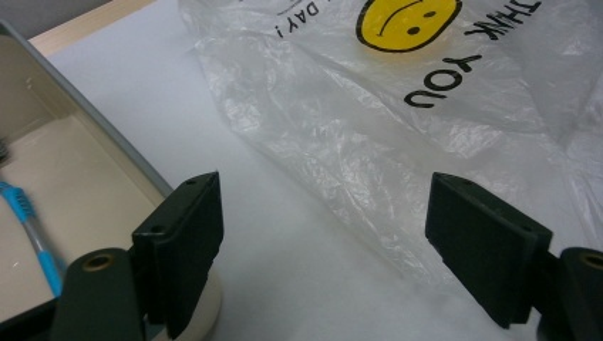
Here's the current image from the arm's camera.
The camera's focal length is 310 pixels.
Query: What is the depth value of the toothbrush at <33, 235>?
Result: ~0.206 meters
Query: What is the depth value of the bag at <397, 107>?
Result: ~0.265 meters
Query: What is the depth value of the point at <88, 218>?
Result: ~0.215 meters
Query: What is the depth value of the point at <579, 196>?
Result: ~0.213 meters
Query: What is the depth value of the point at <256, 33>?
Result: ~0.325 meters
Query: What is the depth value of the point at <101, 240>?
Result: ~0.206 meters
